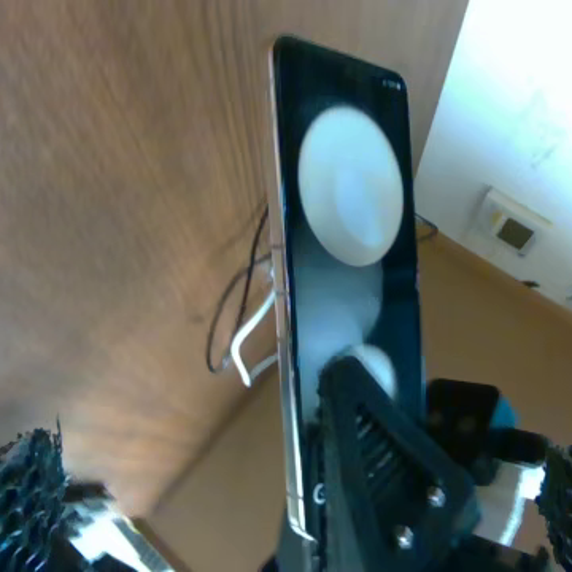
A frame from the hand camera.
[request] I'm trying to aim at the phone at <340, 197> — tell me the sideways and up/down shift. In meters, please.
[reply] Right 0.010 m, up 0.022 m
[request] how far in front of the tool tip is the phone at <340, 197>, along the approach
In meters, please.
[reply] 0.099 m
